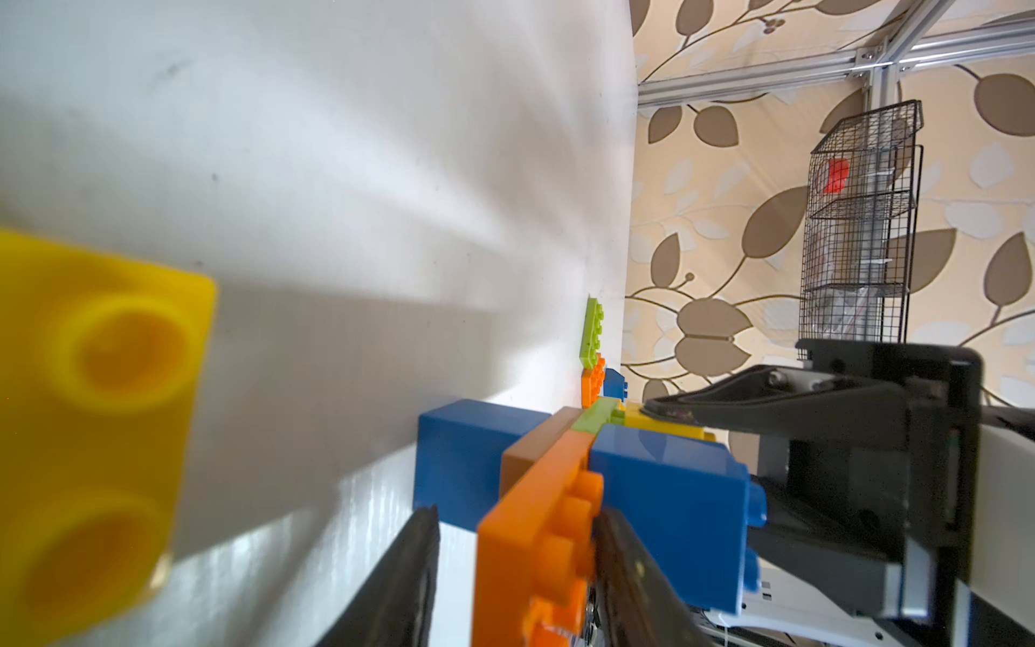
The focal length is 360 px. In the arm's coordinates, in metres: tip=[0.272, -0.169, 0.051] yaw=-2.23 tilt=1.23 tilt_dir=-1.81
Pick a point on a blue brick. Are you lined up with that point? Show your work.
Blue brick: pixel (688, 497)
Going straight down, the gripper lands at: (387, 495)
Error right in the image ~ 0.011 m
Error up in the image ~ 0.010 m
Image right, in the arm's axes = (cos(yaw), sin(yaw)) = (cos(-2.23), sin(-2.23)) = (-0.612, -0.790)
Image up, in the arm's axes = (-sin(yaw), cos(yaw)) = (0.790, -0.612)
Move = error right * image right + error up * image up = 0.011 * (-0.612, -0.790) + 0.010 * (0.790, -0.612) = (0.001, -0.015) m
New position = tip + move = (0.272, -0.169) + (0.001, -0.015) = (0.273, -0.184) m
Length of the move = sqrt(0.001**2 + (-0.015)**2) = 0.015 m
Lined up (within 0.02 m)? 0.015 < 0.02, so yes
